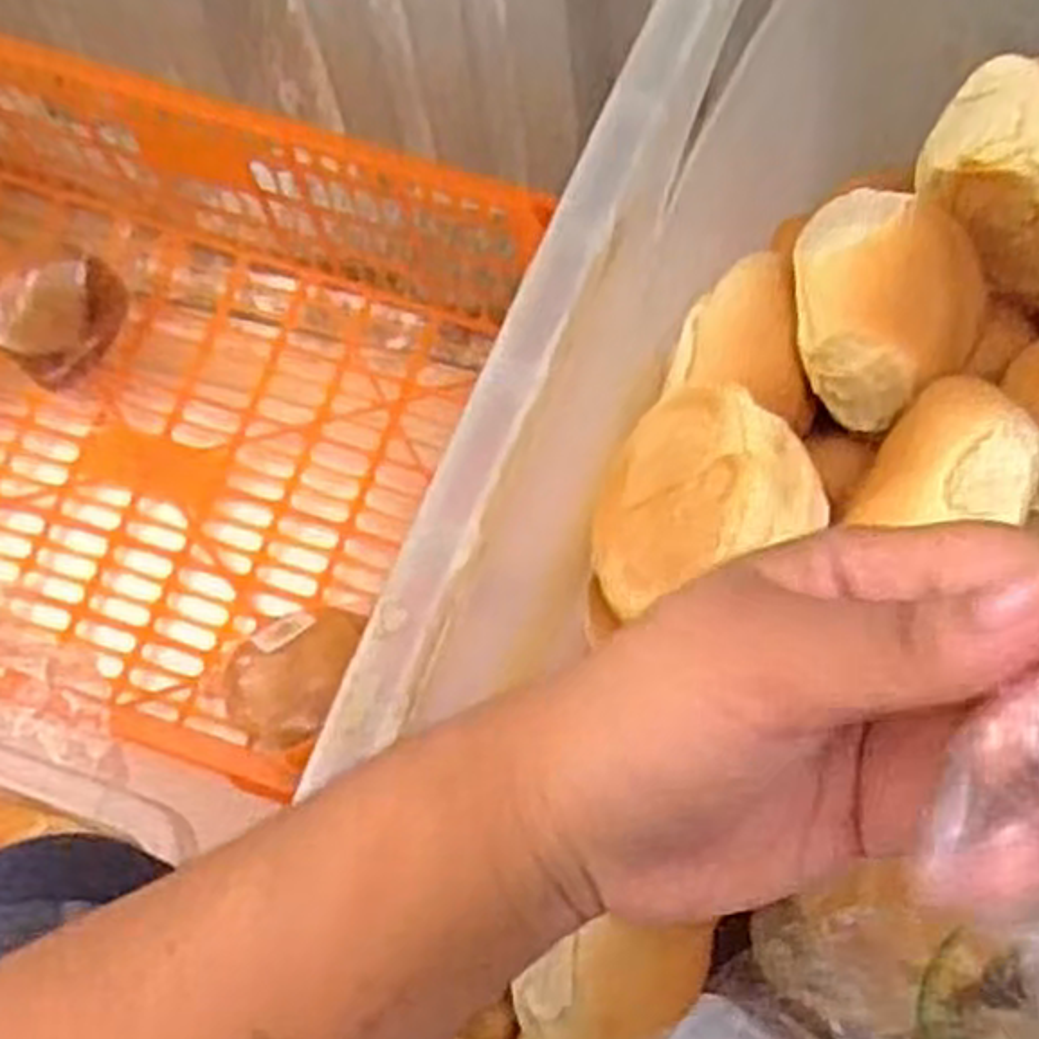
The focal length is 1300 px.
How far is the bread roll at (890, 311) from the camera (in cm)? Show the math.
Opposite edges: (873, 188), (873, 435)
Physical size ≈ 8.0 cm
Size in pixels = 435 − 188 = 247 px
Distance = focal length × physical size ÷ size in pixels = 1300 × 8.0 ÷ 247 = 42.1 cm
